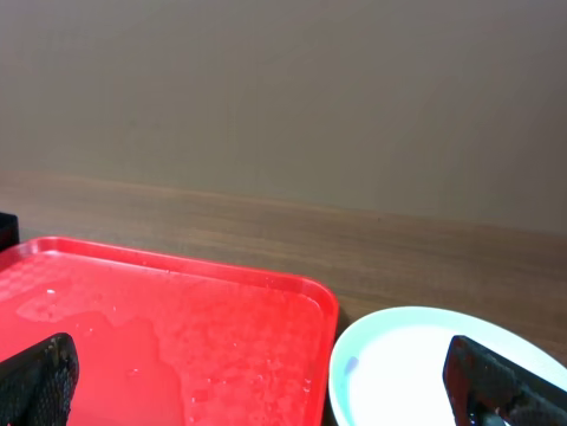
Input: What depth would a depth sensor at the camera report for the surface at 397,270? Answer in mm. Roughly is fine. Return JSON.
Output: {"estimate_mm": 468}
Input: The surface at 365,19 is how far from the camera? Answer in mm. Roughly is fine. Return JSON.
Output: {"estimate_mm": 514}
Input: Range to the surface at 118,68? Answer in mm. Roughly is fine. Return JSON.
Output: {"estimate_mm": 619}
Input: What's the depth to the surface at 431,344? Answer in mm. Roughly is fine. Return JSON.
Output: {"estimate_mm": 340}
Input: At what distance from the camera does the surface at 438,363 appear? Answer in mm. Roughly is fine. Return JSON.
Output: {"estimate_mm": 328}
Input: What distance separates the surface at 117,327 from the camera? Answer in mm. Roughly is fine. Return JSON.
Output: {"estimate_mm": 354}
